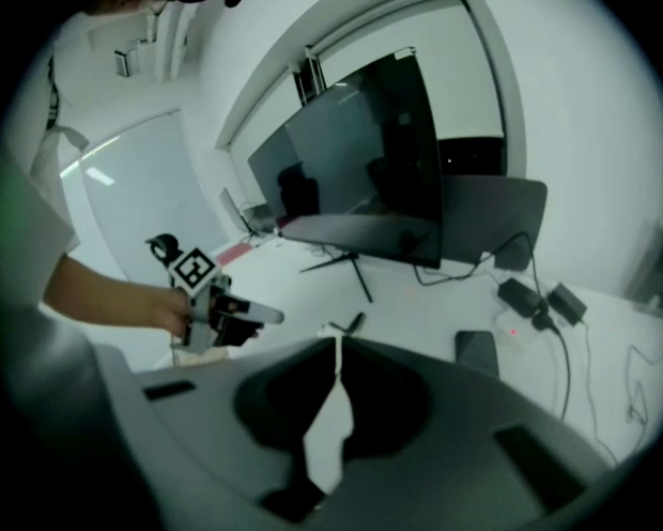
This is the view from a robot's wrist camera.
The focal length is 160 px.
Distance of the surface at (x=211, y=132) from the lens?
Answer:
From the lens, the surface at (x=211, y=132) is about 122.1 centimetres away.
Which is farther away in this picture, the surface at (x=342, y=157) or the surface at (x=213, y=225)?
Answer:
Of the two, the surface at (x=342, y=157) and the surface at (x=213, y=225), the farther is the surface at (x=213, y=225).
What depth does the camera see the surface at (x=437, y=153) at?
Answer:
The surface at (x=437, y=153) appears at a camera distance of 16.6 centimetres.
